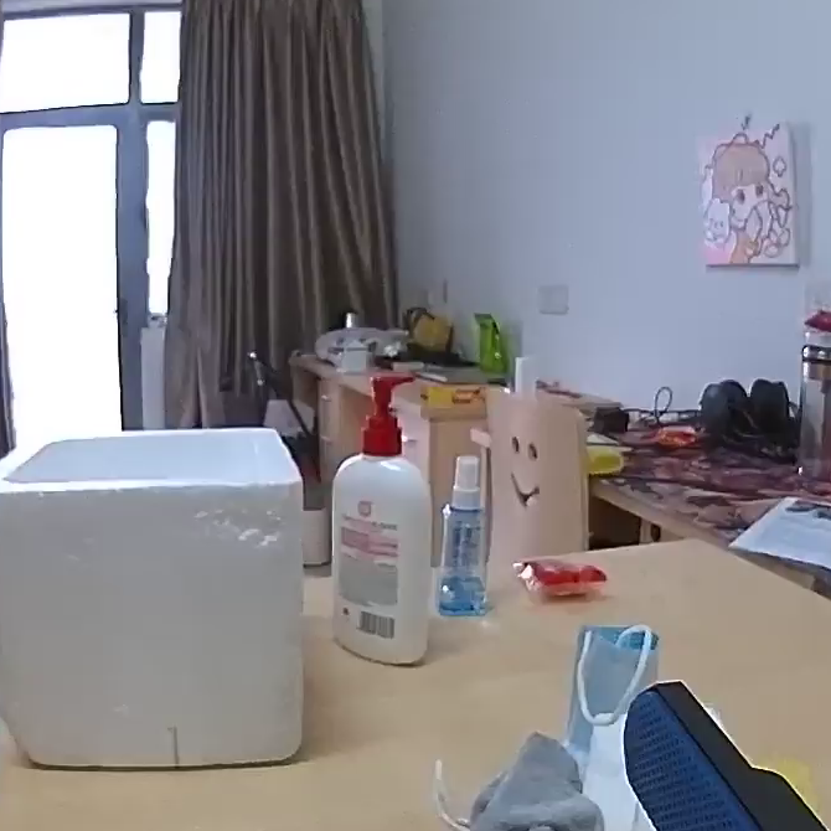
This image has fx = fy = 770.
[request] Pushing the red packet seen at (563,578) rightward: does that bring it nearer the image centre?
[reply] no
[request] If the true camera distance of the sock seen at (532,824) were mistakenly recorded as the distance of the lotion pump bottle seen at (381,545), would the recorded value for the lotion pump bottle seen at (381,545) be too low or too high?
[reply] too low
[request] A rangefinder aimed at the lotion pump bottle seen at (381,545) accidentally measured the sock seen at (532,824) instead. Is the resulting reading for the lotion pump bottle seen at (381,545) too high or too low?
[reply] too low
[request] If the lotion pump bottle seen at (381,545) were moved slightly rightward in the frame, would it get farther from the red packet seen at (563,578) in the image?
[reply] no
